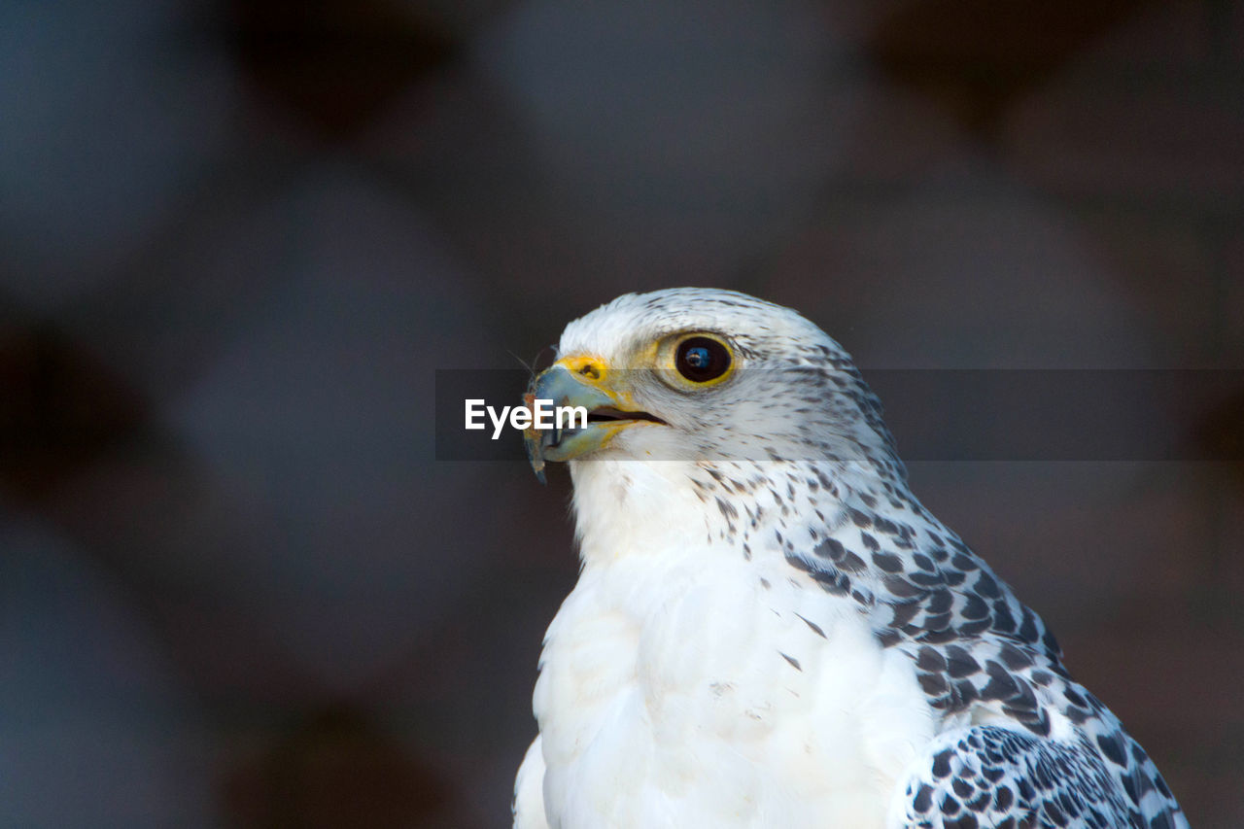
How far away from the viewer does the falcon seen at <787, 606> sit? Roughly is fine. roughly 30cm
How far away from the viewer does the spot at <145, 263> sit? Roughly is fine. roughly 42cm
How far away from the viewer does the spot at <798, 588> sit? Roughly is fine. roughly 30cm
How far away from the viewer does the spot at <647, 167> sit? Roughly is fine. roughly 42cm
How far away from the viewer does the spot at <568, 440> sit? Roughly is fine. roughly 33cm
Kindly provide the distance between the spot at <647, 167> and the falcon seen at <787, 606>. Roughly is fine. roughly 18cm
